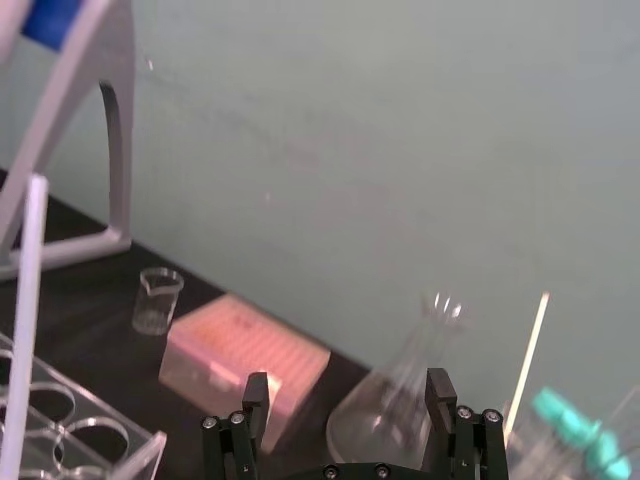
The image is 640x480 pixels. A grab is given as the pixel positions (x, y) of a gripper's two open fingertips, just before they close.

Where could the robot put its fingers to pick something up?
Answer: [[122, 299], [187, 310]]

